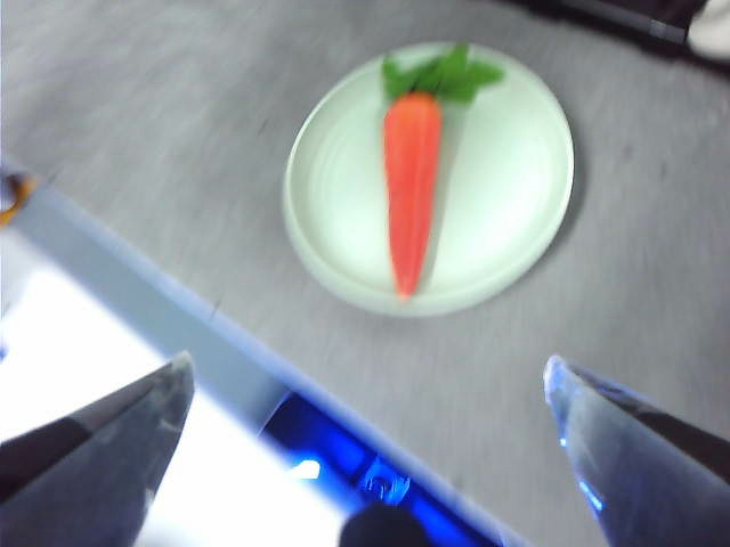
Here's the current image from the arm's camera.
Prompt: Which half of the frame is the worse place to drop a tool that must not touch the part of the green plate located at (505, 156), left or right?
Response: Right.

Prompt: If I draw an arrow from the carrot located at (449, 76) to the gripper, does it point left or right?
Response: Left.

